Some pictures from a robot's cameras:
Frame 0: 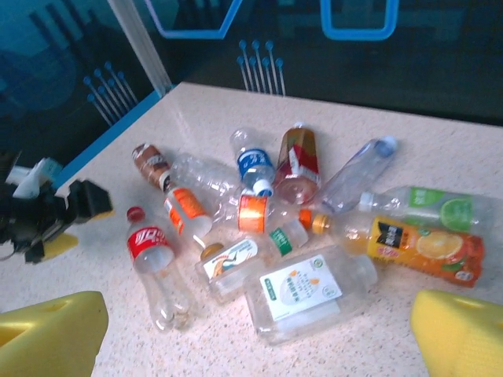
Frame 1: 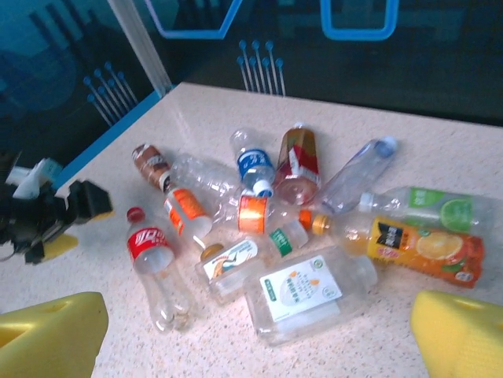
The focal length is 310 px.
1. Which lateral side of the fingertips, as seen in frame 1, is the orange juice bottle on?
right
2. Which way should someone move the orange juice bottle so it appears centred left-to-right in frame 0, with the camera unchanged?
left
